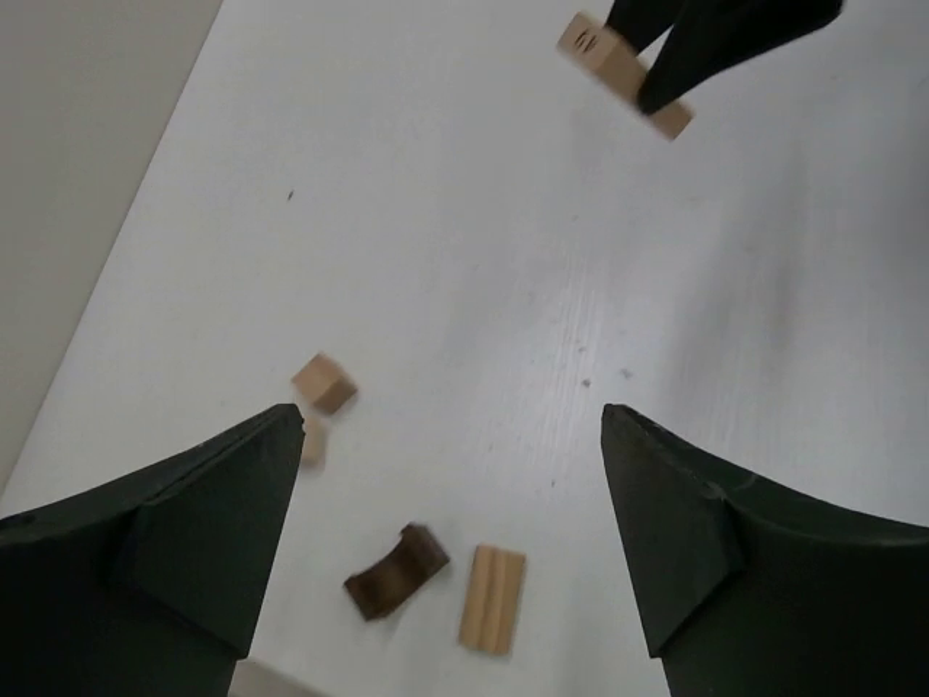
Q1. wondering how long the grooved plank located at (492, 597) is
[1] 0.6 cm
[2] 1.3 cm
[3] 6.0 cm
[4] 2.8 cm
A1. [3]

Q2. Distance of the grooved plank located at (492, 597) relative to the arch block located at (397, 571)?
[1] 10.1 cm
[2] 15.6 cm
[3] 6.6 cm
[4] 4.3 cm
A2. [3]

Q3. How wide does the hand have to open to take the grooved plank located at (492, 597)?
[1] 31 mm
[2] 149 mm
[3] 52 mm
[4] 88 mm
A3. [1]

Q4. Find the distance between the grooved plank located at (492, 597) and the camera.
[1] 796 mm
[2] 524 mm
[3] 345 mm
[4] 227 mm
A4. [3]

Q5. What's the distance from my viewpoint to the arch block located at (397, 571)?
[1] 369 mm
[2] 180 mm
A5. [1]

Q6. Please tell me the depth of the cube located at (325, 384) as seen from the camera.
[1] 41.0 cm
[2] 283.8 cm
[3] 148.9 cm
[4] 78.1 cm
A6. [1]

